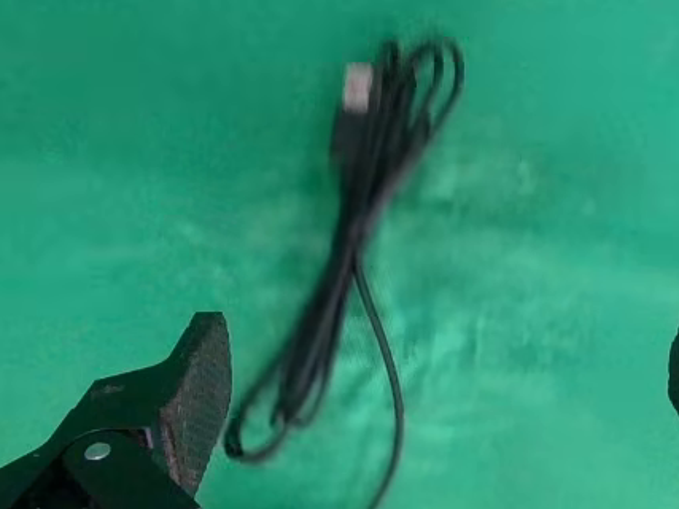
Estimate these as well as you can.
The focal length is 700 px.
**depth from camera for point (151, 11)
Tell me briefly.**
Approximately 8.3 in.

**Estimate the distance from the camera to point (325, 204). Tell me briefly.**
Looks like 8.8 in.

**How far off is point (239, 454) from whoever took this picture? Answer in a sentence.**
Point (239, 454) sits about 8.9 in away.

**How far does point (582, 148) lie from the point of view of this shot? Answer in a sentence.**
I'd estimate 9.2 in.

